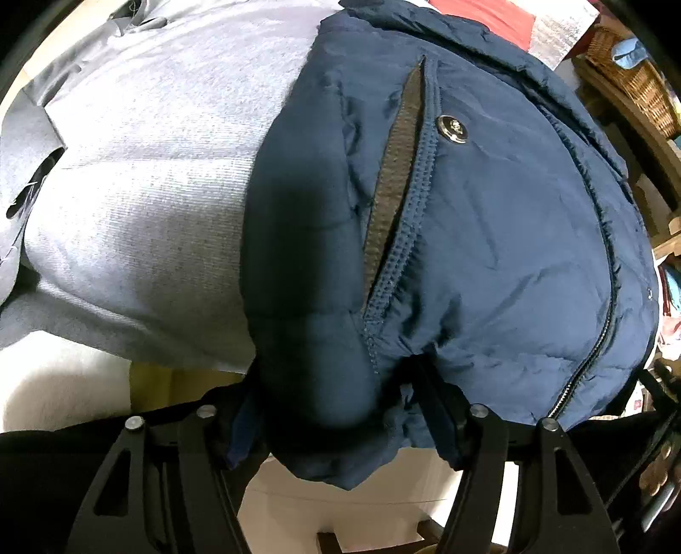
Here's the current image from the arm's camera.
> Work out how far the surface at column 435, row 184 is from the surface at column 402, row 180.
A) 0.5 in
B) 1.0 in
A
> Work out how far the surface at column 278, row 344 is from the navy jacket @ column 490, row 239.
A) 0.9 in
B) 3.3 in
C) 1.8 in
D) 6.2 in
B
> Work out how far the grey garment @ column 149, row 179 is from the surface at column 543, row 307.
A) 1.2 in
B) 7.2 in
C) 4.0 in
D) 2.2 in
B
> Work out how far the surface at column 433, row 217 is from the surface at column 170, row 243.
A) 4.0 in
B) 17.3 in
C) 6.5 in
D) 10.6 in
A
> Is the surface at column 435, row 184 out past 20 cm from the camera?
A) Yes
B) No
B
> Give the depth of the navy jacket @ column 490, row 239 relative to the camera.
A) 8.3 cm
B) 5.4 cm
A
